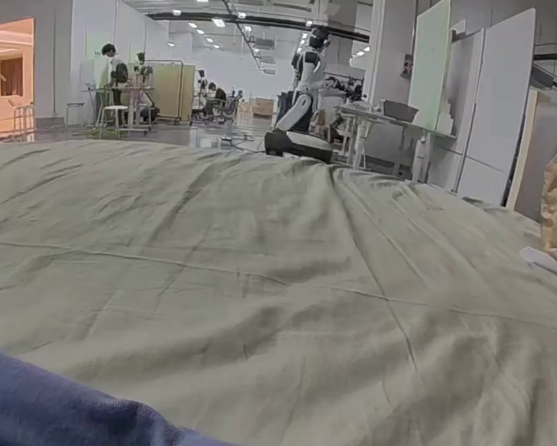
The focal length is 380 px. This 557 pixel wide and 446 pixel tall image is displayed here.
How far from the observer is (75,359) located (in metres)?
0.16

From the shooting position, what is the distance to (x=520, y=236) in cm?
71.3

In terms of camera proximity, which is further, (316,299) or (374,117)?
(374,117)

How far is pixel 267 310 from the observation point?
247mm

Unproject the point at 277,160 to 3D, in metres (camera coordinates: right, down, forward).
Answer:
(0.000, -0.147, 0.911)

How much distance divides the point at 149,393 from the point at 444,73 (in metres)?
4.15

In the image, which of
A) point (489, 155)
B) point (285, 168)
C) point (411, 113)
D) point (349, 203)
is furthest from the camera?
point (411, 113)

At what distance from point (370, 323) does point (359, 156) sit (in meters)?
4.26

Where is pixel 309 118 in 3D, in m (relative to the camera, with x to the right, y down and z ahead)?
(0.363, -1.145, 4.168)

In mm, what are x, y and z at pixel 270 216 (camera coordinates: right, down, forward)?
(-9, -8, 453)

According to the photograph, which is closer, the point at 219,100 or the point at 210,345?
the point at 210,345

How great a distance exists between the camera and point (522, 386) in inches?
8.81

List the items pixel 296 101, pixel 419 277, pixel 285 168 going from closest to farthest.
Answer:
pixel 419 277
pixel 285 168
pixel 296 101

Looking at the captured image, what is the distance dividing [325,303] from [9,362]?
0.697 ft

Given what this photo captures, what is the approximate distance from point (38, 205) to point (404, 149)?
5.28 m

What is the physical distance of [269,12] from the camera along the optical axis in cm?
684.0

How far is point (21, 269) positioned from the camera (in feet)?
0.79

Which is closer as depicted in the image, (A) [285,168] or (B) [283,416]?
(B) [283,416]

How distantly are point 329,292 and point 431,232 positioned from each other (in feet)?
1.04

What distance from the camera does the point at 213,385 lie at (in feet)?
0.55

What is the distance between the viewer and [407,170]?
520.1 centimetres

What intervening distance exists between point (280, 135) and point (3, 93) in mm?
5532

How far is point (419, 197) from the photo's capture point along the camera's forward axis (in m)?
0.83
